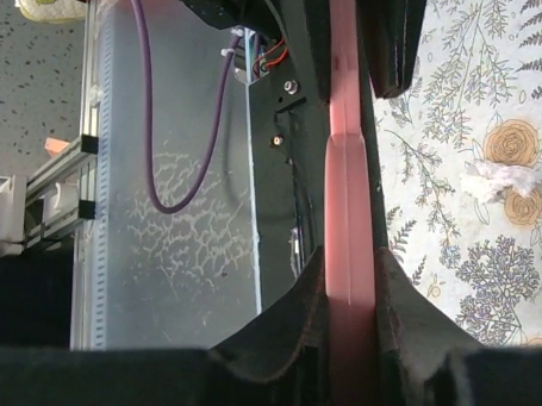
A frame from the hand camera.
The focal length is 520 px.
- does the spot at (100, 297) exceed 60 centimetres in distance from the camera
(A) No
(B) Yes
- B
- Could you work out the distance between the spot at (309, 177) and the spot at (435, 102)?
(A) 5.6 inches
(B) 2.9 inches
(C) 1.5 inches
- A
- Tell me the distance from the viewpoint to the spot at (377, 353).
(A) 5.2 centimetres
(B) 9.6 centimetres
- B
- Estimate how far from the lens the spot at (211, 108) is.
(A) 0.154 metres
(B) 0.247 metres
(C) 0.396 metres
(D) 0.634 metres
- D
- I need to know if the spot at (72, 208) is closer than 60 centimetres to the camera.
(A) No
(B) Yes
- A
